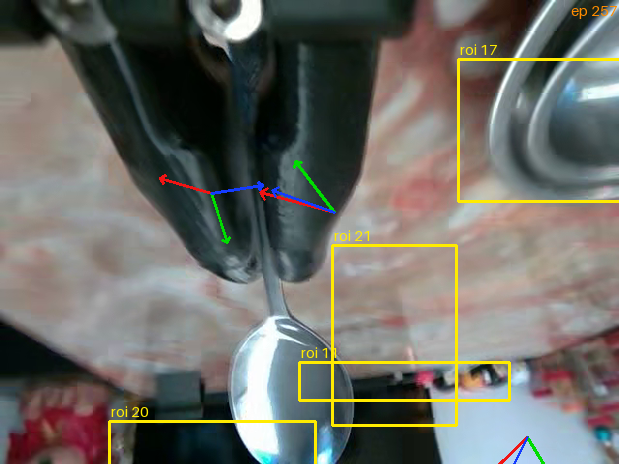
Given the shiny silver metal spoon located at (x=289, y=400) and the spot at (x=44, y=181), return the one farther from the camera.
The spot at (x=44, y=181).
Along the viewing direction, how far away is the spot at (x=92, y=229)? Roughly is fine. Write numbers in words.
Twenty-five centimetres.
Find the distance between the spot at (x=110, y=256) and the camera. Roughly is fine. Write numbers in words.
Twenty-nine centimetres.
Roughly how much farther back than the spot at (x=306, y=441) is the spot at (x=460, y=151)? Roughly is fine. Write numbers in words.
Eleven centimetres.
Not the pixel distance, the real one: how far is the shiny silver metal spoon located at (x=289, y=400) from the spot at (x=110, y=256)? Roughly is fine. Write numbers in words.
Twenty-two centimetres.
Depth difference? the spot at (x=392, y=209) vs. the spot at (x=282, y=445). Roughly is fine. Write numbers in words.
Sixteen centimetres.
